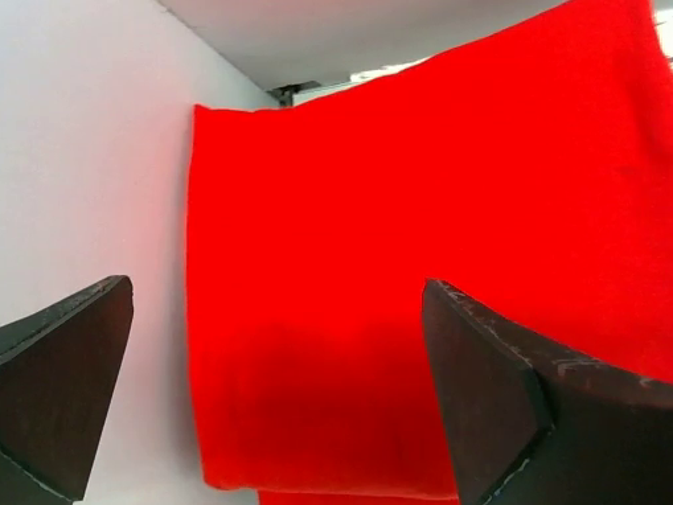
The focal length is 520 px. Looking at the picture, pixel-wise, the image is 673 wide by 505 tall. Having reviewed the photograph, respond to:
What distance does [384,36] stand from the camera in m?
0.316

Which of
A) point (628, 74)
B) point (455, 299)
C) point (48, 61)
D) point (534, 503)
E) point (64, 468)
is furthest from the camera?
point (628, 74)

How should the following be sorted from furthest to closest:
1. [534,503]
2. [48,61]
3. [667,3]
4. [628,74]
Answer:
1. [667,3]
2. [628,74]
3. [48,61]
4. [534,503]

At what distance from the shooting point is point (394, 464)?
0.259 m

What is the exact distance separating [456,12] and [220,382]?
0.243 m

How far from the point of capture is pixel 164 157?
261 millimetres

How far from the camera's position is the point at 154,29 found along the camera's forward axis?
0.854 feet

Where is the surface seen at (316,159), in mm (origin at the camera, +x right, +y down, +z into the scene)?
(-12, -54, 298)

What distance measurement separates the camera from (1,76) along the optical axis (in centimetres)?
17.1

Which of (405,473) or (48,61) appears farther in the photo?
(405,473)

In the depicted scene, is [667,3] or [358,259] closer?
[358,259]

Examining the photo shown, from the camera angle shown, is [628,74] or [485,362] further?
[628,74]

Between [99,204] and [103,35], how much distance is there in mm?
79

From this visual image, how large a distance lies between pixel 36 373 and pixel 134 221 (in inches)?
5.94

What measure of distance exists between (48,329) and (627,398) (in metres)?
0.099

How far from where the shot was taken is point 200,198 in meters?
0.282

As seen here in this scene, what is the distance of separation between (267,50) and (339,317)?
6.97 inches

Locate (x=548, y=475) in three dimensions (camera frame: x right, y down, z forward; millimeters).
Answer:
(31, 32, 79)

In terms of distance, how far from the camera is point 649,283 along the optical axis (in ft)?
0.769

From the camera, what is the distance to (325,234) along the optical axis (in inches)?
10.96

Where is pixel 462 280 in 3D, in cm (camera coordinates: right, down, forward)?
(6.1, 1.4, 26.0)

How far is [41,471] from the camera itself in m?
0.097

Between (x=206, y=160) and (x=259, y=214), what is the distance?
4.6cm
